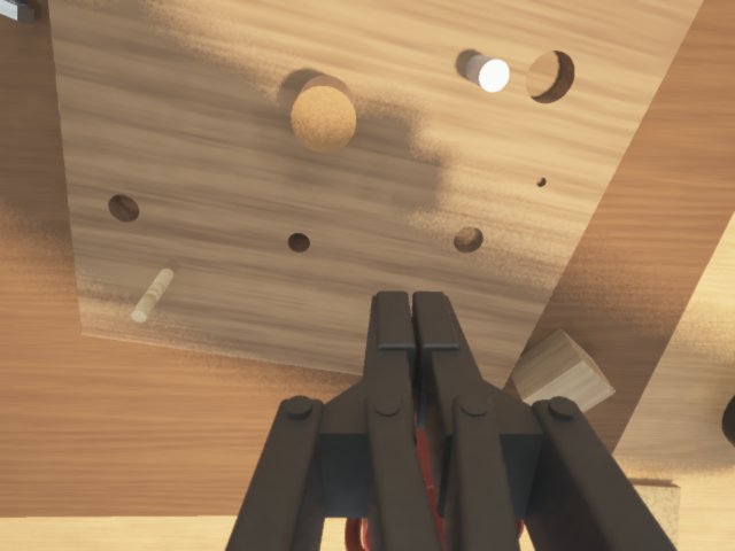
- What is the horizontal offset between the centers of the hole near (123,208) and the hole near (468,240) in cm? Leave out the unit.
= 14
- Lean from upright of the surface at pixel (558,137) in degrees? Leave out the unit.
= 90
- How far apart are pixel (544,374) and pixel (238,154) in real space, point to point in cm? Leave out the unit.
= 18
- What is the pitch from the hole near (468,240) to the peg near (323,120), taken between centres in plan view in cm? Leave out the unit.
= 8
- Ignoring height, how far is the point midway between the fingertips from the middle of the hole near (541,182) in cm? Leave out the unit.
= 7
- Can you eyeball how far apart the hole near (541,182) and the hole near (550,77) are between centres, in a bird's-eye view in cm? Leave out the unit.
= 4
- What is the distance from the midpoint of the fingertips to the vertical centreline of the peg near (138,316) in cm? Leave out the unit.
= 10
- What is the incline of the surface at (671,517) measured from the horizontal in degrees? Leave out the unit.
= 33
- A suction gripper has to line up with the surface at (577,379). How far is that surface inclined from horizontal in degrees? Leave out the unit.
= 0
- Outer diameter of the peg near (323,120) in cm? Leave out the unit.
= 2
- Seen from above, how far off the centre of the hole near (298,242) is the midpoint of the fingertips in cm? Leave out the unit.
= 4
